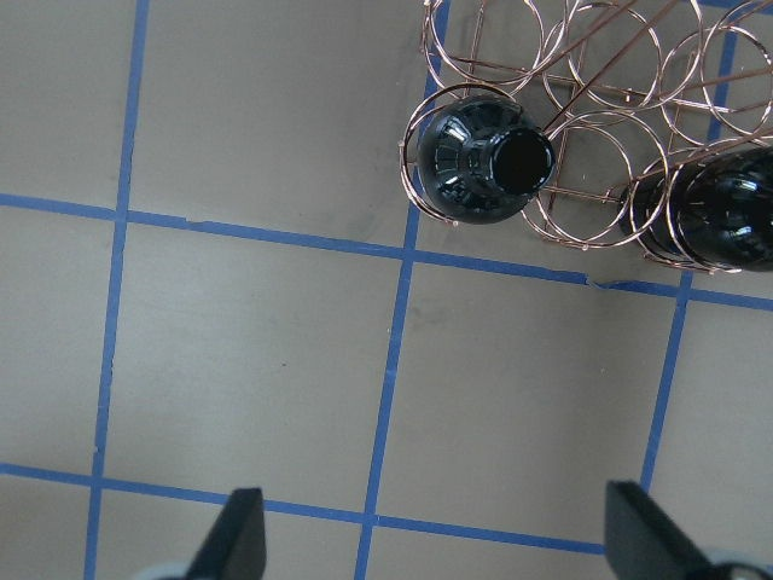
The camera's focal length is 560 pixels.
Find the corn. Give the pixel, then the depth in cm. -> I can't tell, because I don't see any corn.
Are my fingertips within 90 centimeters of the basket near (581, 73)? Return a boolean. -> true
